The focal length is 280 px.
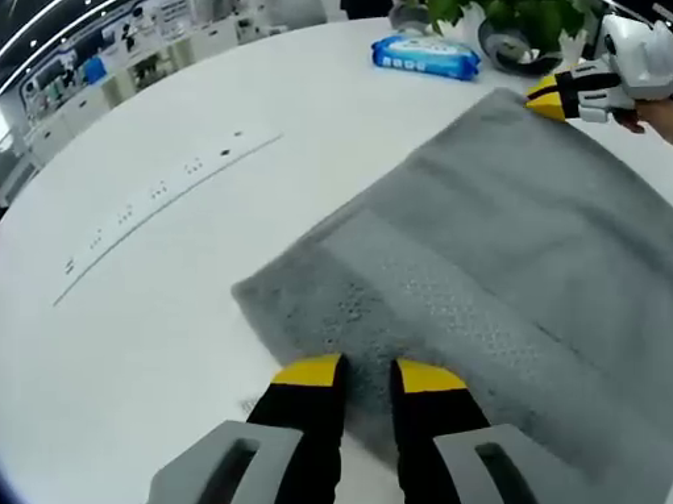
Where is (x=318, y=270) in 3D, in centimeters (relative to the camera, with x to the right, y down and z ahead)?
(-1.0, 1.0, 15.2)

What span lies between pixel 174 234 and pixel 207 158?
0.308 ft

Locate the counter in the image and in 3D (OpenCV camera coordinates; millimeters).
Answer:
(131, 308), at (-143, 39, 151)

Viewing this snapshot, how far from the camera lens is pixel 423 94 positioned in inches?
11.41

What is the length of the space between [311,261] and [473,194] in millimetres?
118

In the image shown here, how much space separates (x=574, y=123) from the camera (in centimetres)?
26.1

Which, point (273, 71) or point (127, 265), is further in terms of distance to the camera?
point (273, 71)

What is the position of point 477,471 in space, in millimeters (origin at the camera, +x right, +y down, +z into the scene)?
(30, 51, 43)

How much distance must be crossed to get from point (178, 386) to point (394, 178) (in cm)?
19.2

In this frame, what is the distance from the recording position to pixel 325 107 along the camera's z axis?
0.277m

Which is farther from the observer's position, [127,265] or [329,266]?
[127,265]

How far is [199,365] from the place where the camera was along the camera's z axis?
5.07 inches

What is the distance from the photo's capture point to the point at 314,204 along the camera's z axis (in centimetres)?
18.8

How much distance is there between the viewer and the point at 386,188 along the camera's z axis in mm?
184

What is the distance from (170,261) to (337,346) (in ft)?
0.427

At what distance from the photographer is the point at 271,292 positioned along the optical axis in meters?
0.147

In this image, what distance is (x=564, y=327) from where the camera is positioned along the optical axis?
0.372 feet

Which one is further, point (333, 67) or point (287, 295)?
point (333, 67)
